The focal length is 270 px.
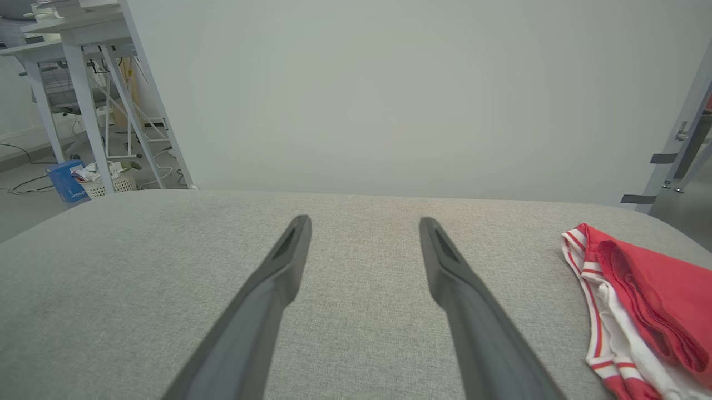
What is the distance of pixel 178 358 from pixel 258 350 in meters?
0.226

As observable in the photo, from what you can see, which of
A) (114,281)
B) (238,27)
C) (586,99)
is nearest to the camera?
(114,281)

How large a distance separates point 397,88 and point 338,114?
14.4cm

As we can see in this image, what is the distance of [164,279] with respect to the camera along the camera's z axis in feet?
1.004

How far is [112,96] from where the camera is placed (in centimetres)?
211.3

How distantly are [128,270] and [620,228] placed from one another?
632mm

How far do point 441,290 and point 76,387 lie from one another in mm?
309

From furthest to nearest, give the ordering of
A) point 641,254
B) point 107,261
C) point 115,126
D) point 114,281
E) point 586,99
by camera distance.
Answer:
point 115,126 > point 586,99 > point 107,261 > point 114,281 > point 641,254

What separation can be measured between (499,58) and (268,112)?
512mm

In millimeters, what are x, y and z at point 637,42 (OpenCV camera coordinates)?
(481, -265, 436)

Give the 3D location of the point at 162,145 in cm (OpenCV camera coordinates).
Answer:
(-166.9, -45.8, 236.3)

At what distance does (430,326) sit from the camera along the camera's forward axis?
234 mm

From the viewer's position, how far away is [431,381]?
0.646ft

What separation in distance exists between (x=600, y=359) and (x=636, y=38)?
0.544 meters

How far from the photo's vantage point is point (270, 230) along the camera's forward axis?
1.247 ft

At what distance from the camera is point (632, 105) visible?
1.571 ft

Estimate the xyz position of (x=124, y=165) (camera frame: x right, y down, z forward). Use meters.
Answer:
(-1.257, -0.180, 1.470)

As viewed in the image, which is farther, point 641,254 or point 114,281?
point 114,281

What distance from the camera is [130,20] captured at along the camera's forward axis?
65.2cm

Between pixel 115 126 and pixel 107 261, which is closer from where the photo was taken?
pixel 107 261

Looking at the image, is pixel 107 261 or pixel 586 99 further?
pixel 586 99

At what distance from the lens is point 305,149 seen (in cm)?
69.4

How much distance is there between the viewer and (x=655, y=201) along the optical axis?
0.543 meters
